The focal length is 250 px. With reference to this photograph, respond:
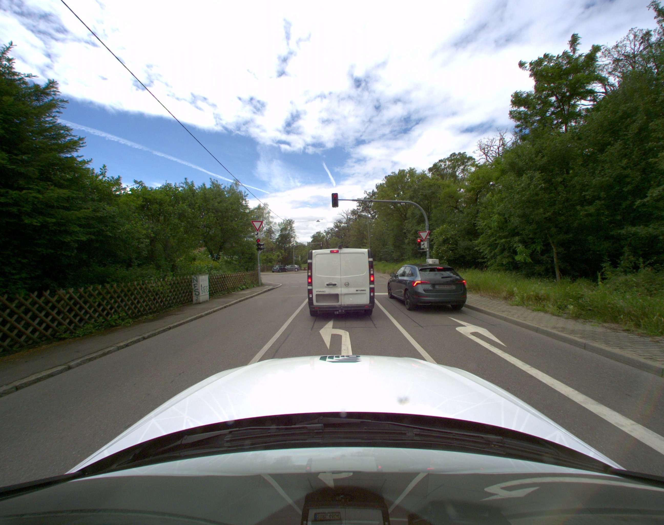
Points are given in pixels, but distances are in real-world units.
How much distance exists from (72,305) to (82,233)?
1.56 metres

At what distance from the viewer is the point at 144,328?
619 cm

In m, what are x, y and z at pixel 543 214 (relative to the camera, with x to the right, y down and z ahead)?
(9.74, -2.17, 11.68)

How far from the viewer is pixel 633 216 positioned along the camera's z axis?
10.7 metres

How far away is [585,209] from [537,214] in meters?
1.56

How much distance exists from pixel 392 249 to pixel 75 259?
36.1m

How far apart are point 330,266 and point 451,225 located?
58.4 ft

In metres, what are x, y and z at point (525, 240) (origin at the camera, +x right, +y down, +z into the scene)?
(10.56, -1.11, 13.88)

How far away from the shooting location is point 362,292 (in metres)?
6.69

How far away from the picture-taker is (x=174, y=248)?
10.5 meters

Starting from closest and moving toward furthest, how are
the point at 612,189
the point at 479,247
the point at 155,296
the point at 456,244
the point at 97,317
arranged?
the point at 97,317, the point at 155,296, the point at 612,189, the point at 479,247, the point at 456,244

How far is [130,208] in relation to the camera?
714 centimetres

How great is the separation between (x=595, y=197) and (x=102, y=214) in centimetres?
1649

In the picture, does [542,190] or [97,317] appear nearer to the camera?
[97,317]

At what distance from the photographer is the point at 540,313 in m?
6.34

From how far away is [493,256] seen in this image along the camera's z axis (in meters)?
16.3

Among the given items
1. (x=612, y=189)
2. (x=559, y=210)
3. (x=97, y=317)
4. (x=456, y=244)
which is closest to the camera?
(x=97, y=317)

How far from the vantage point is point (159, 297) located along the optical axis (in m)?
8.35

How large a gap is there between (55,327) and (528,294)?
11.9 metres

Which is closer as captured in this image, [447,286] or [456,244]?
[447,286]

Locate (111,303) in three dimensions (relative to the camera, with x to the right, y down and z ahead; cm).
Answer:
(-604, 111, 666)

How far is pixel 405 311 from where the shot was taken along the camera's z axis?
301 inches

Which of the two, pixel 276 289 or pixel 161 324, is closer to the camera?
pixel 161 324
